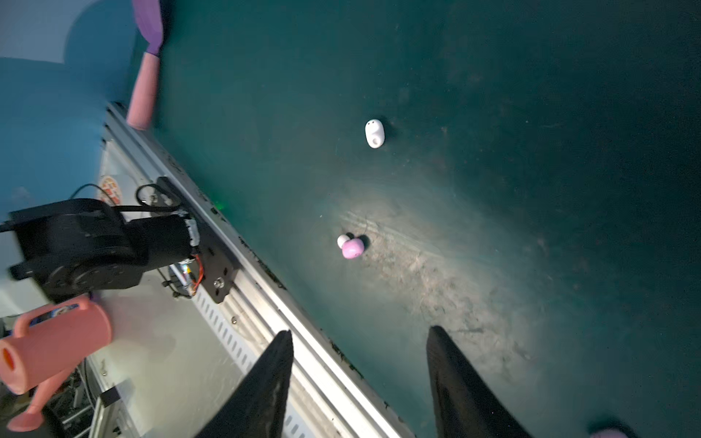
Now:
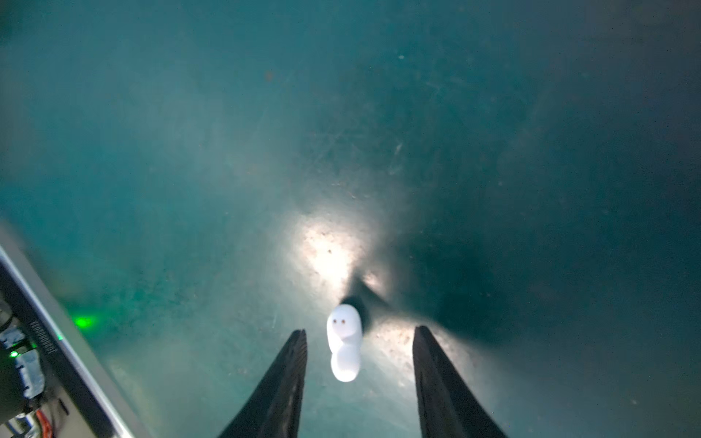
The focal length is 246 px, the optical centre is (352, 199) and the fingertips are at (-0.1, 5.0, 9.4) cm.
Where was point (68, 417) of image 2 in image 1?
[213, 258]
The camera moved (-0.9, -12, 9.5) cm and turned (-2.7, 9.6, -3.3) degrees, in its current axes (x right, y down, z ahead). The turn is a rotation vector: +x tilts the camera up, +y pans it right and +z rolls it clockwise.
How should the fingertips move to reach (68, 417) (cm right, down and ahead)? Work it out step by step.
Match in image 1: (213, 258)
Lens distortion: small
Corrected for the turn = (213, 258) rotated by (2.7, -9.6, 3.3) degrees = (151, 242)
Disparity in y = 242 - 417 = -175 px
Pixels from centre = 242 - 199 = 43 px
Depth = (focal length * move down - pixels from centre * move ahead) / disparity = (246 * (-12) - 43 * 9.5) / (-175) = (-2952 - 408.5) / (-175) = -3360.5 / (-175) = 19.2 cm
Right of the camera ~ -22.1 cm
Down from the camera ~ 15.9 cm
Offset = (right, down, depth) - fingertips = (-22.1, 15.9, 19.2) - (-0.1, 5.0, 9.4) = (-22.0, 10.9, 9.8) cm
Between the fingers? no
